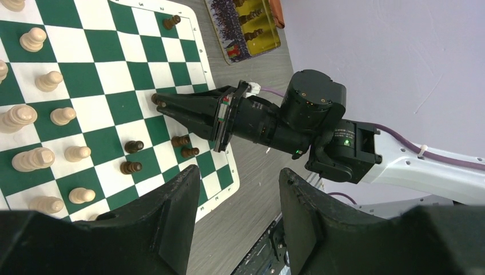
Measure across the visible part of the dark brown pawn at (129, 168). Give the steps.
Actual size ≈ 2.7 cm
Edges: (120, 168), (142, 168)
Size in pixels = 142 - 120 = 22 px
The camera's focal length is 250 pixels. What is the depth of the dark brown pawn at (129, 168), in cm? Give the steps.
Depth = focal length · actual size / size in pixels = 250 · 2.7 / 22 = 30.7 cm
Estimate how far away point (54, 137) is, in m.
0.238
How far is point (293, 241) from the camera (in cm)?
10.0
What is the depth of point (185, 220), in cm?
10.8
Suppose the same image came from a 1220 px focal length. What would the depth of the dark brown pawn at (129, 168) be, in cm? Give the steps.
Depth = focal length · actual size / size in pixels = 1220 · 2.7 / 22 = 149.7 cm
